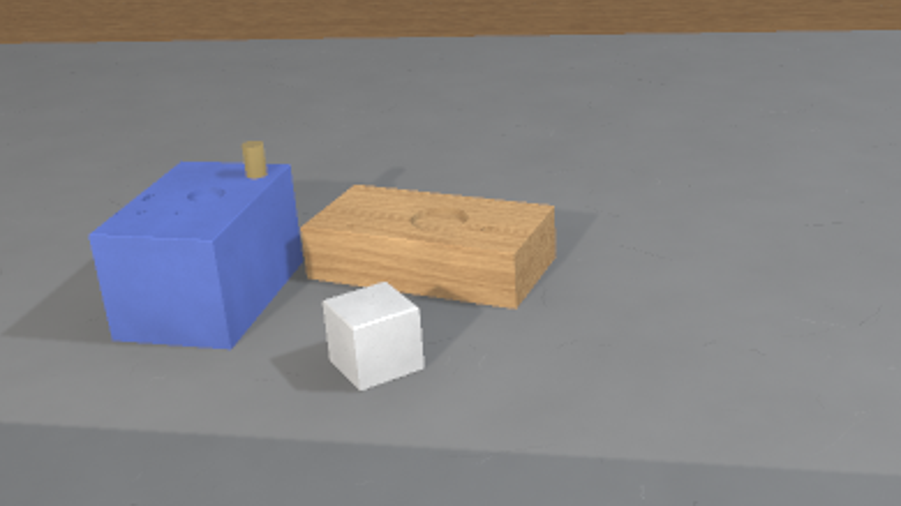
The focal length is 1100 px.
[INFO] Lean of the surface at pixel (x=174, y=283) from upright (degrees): 0°
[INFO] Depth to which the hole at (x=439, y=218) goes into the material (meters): 0.004m
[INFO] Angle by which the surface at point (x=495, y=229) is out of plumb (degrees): 89°
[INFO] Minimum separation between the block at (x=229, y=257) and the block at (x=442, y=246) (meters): 0.011m
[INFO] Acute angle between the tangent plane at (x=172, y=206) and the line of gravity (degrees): 90°
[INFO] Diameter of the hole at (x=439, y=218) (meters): 0.035m
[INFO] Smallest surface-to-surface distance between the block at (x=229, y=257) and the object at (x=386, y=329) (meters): 0.059m
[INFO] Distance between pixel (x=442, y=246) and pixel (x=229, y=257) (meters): 0.119m
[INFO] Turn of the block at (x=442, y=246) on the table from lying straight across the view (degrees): 23°
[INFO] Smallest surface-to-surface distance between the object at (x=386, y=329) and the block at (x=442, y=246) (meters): 0.054m
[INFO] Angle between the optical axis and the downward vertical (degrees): 65°
